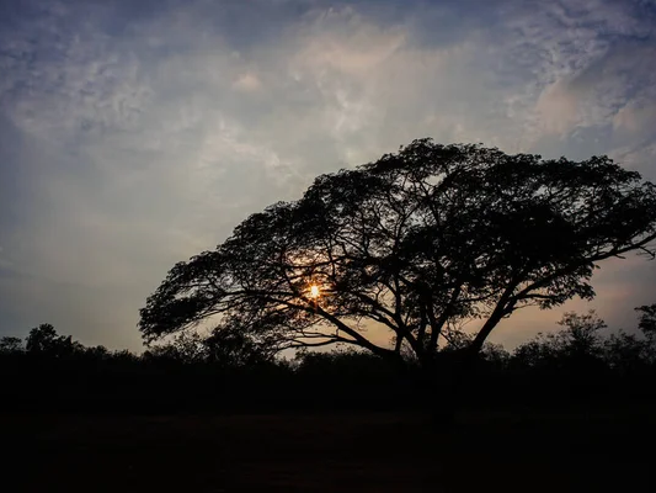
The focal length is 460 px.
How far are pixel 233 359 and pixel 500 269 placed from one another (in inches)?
379

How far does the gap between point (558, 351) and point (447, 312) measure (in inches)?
1039

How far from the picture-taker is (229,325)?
47.6ft

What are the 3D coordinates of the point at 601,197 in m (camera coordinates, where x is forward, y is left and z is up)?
(13.08, -7.74, 1.38)

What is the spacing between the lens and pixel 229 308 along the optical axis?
14.5m

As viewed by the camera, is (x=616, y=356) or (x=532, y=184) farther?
(x=616, y=356)

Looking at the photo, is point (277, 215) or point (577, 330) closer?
point (277, 215)

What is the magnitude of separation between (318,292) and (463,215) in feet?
16.1

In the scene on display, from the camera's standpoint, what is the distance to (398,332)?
1468cm

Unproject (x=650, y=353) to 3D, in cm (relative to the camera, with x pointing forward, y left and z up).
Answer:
(4209, -2940, -971)

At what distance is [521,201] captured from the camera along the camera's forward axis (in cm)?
1234

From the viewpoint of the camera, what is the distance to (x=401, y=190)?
14.0 m

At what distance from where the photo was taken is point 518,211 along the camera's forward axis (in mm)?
11900

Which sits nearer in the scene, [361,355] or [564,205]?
[564,205]

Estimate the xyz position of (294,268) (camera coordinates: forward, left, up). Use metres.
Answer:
(13.76, 0.99, -0.64)

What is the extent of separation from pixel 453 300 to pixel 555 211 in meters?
3.71

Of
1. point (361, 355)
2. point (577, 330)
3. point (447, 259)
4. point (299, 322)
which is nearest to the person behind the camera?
point (447, 259)

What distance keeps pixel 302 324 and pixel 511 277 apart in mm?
6579

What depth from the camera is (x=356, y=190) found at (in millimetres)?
13327

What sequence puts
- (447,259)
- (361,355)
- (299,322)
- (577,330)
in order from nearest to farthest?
(447,259) → (299,322) → (361,355) → (577,330)

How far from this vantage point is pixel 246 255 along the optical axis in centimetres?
1392

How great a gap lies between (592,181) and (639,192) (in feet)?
4.69

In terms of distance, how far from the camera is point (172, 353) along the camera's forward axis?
3011 centimetres
